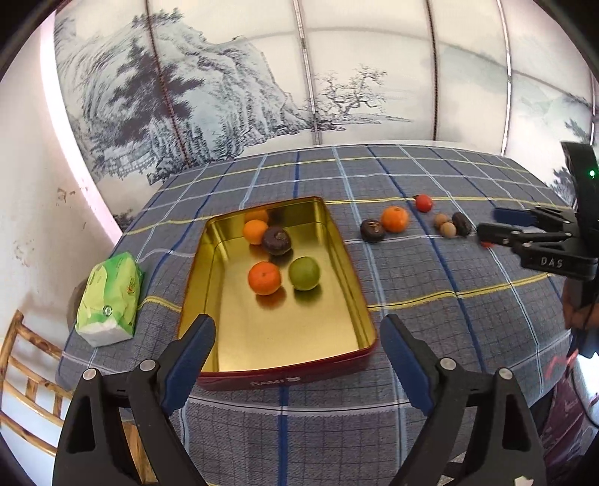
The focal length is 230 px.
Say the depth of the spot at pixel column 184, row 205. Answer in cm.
49.5 centimetres.

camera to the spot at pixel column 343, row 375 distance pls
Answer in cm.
19.0 centimetres.

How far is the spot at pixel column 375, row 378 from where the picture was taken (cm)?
18.1 centimetres.

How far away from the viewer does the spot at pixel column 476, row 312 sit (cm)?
20.3 centimetres.

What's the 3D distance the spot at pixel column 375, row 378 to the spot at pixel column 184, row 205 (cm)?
52.0 centimetres.

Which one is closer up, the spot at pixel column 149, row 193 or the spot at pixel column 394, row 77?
The spot at pixel column 394, row 77.

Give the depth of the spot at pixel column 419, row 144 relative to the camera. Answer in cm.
61.8 centimetres.

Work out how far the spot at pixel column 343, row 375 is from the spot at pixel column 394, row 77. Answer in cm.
90.5 centimetres.

